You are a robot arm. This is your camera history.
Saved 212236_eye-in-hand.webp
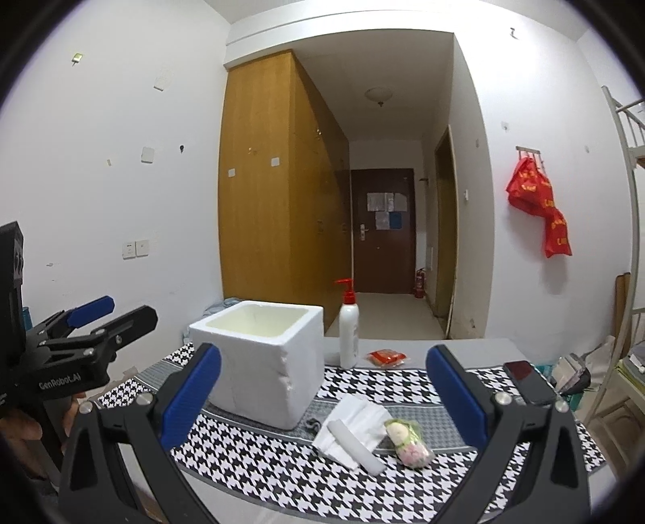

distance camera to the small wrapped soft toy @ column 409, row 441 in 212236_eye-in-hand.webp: 25 centimeters
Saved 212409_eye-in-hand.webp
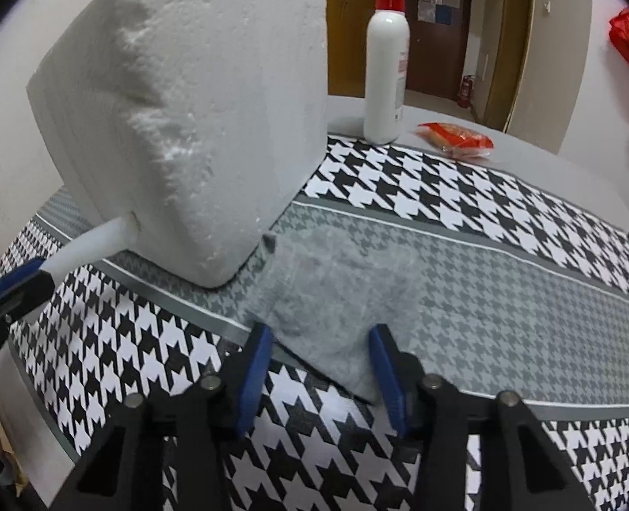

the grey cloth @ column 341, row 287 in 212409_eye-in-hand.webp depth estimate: 12 centimeters
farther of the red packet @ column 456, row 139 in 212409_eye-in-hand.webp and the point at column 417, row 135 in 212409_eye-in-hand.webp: the point at column 417, row 135 in 212409_eye-in-hand.webp
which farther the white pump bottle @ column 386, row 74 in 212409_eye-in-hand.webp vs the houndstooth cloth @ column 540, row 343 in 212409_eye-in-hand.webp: the white pump bottle
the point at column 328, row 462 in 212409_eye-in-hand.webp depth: 9 centimeters
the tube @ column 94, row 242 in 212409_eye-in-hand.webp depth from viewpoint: 11 centimeters
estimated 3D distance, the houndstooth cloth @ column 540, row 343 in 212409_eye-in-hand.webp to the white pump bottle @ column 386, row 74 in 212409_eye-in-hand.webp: 25 centimeters
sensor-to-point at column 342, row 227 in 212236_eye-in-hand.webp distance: 329 centimeters
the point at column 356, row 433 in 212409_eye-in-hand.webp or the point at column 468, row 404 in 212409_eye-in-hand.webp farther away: the point at column 356, row 433 in 212409_eye-in-hand.webp
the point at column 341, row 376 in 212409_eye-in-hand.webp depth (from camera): 11 centimeters
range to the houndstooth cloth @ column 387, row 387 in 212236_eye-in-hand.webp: 44 centimeters
